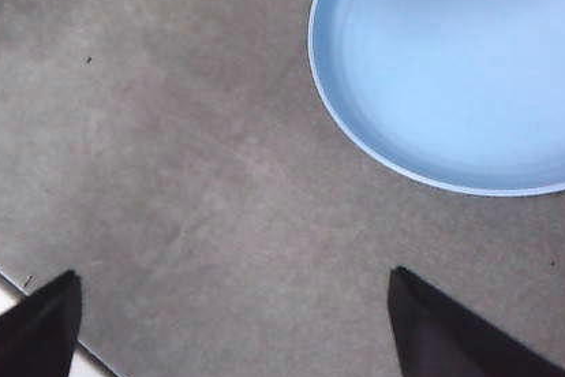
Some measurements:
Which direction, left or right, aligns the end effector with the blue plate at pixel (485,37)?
right
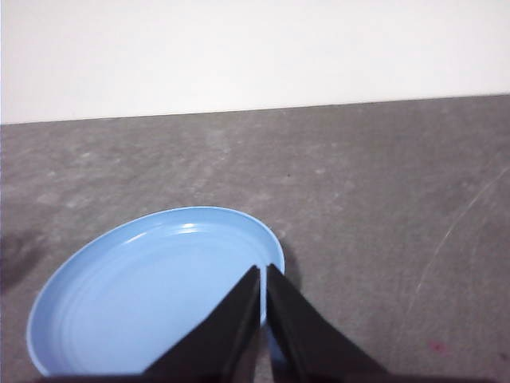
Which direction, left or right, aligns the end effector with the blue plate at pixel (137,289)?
left
